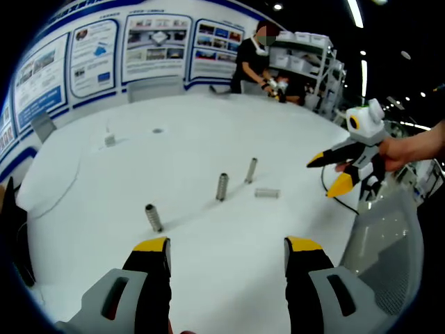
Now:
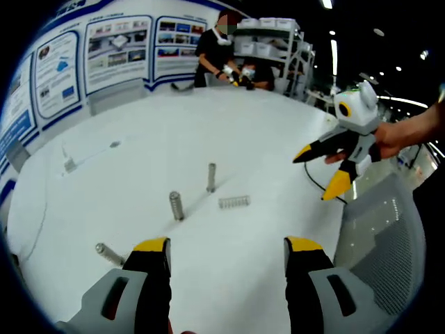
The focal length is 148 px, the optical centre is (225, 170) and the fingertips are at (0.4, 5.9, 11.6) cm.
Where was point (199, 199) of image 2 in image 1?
[238, 187]
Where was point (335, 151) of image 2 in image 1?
[345, 160]
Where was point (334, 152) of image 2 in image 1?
[343, 161]
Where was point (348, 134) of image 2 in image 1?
[356, 145]
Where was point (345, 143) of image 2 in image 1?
[354, 154]
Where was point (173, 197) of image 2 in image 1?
[223, 177]
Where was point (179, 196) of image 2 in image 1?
[227, 178]
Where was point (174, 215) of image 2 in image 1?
[216, 194]
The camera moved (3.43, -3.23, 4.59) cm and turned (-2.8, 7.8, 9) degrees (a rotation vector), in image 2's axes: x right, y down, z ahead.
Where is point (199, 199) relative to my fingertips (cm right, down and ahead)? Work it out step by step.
Same point in image 1: (238, 187)
Lens distortion: small
Corrected for the turn = (238, 187) rotated by (2.8, -7.8, -9) degrees = (220, 179)
Parallax in x = 220 - 199 = 21 px
Pixels from centre = 220 - 225 = -5 px
Depth = (focal length * move right - pixels from centre * move ahead) / parallax = (148 * 3.43 - (-5) * 4.59) / 21 = (507.64 - (-22.95)) / 21 = 530.59 / 21 = 25.3 cm
Right of the camera = (x - centre x) * depth / focal length = (199 - 225) * 25.3 / 148 = -4.4 cm
Down from the camera = (y - centre y) * depth / focal length = (199 - 170) * 25.3 / 148 = 5.0 cm
From the fingertips = (right, down, depth) - fingertips = (-4.4, 5.0, 25.3) - (0.4, 5.9, 11.6) = (-4.8, -0.9, 13.7) cm
Between the fingers? no
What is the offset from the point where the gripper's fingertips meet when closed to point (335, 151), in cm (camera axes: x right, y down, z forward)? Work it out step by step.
Same point in image 1: (345, 160)
Lens distortion: too large to triangulate
Depth by eye: about 22.5 cm
Right of the camera: about 21.2 cm
Down from the camera: about -3.7 cm
From the fingertips = (right, down, depth) - fingertips = (21.2, -3.7, 22.5) - (0.4, 5.9, 11.6) = (20.8, -9.6, 10.9) cm
Between the fingers? no
